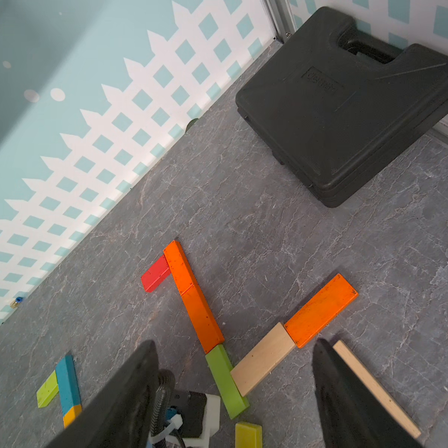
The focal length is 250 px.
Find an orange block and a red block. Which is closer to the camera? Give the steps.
Orange block: at (322, 310), depth ≈ 28.9 cm
Red block: at (155, 274), depth ≈ 43.7 cm
Comparison: 28.9 < 43.7
Closer: orange block
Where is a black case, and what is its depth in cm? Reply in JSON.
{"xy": [348, 104], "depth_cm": 30.4}
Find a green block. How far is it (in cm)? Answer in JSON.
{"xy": [226, 381], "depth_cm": 32.0}
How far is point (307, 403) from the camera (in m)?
0.280
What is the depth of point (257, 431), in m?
0.286
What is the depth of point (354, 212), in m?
0.321
